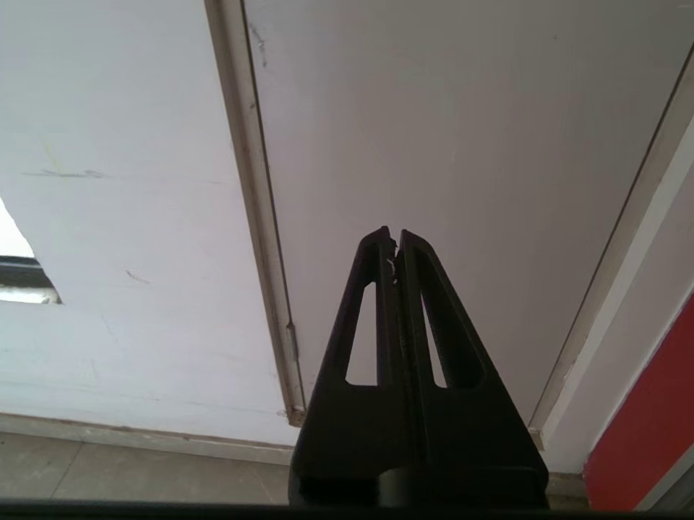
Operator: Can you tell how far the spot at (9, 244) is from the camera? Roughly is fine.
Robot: 93 cm
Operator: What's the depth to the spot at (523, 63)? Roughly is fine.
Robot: 54 cm
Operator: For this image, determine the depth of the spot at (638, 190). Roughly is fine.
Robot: 62 cm
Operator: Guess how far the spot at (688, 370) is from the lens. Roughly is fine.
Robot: 67 cm
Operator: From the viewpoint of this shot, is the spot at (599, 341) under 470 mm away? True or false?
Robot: False
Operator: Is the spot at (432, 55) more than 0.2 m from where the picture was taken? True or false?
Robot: True
